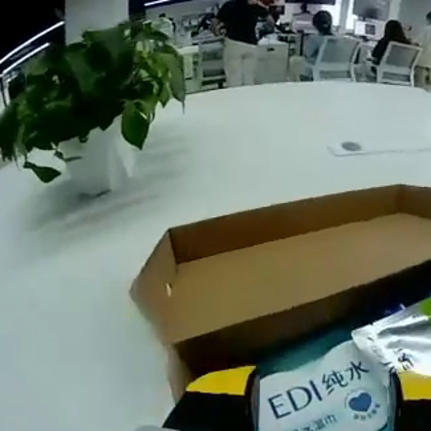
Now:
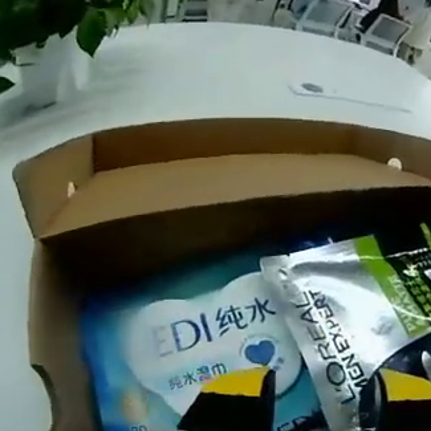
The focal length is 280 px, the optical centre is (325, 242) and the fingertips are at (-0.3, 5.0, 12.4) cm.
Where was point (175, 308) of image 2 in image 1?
[287, 378]
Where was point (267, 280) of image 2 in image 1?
[359, 347]
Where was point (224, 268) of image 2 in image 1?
[321, 340]
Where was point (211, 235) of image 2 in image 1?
[308, 318]
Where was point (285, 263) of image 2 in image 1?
[371, 331]
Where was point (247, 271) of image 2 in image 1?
[341, 340]
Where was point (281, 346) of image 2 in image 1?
[376, 396]
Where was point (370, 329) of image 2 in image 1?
out of view
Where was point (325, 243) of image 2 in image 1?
[399, 309]
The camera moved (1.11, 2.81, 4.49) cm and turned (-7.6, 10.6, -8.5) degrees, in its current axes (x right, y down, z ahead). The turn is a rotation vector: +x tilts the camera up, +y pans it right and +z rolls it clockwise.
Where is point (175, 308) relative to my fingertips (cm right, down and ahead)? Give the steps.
Same point in image 1: (287, 378)
Lens distortion: too large to triangulate
Depth: about 14.0 cm
Right of the camera: about -8.5 cm
Down from the camera: about 3.7 cm
Offset = (right, down, depth) - fingertips = (-8.5, 3.7, 14.0) - (-0.3, 5.0, 12.4) = (-8.2, -1.3, 1.6) cm
If I closed now, would that point be between the fingertips? no
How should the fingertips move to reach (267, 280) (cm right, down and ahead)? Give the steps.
Same point in image 1: (359, 347)
Lens distortion: too large to triangulate
Depth: about 15.9 cm
Right of the camera = (x - centre x) * depth / focal length = (267 - 325) * 15.9 / 280 = -3.3 cm
Down from the camera = (y - centre y) * depth / focal length = (280 - 242) * 15.9 / 280 = 2.2 cm
Offset = (right, down, depth) - fingertips = (-3.3, 2.2, 15.9) - (-0.3, 5.0, 12.4) = (-3.0, -2.8, 3.5) cm
If I closed now, would that point be between the fingertips? no
